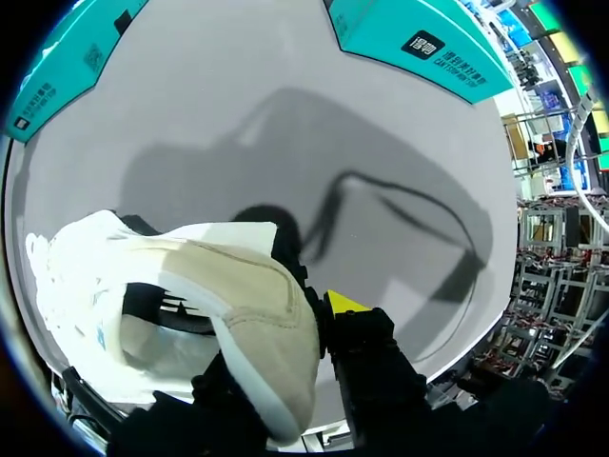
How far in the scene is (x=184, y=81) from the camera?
0.166m

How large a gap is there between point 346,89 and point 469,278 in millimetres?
390

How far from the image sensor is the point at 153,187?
164 millimetres

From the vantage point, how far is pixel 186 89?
0.551 feet

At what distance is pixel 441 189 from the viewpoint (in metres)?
0.256

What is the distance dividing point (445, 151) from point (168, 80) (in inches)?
16.32

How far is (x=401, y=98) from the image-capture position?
239 millimetres

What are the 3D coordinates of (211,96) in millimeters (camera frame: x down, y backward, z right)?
(-137, -177, -108)

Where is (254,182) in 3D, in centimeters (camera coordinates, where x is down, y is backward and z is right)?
(-3.6, -19.1, -5.3)

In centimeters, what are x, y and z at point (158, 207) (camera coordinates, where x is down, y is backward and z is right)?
(-1.2, -16.5, -15.4)

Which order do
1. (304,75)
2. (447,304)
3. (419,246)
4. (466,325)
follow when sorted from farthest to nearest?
(466,325) > (447,304) > (419,246) > (304,75)

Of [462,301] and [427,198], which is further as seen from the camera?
[462,301]

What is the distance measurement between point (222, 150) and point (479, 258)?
470 millimetres

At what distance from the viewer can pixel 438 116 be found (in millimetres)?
260

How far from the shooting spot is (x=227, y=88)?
0.594 ft

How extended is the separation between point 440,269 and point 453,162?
179 mm

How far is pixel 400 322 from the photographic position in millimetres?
239

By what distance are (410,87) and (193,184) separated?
0.339 m

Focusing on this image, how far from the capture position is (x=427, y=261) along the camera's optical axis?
249 mm

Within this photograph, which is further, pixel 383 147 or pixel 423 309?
pixel 423 309

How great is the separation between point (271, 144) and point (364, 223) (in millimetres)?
132

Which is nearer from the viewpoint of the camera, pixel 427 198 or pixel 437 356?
pixel 427 198

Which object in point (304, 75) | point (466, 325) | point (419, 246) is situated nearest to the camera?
point (304, 75)
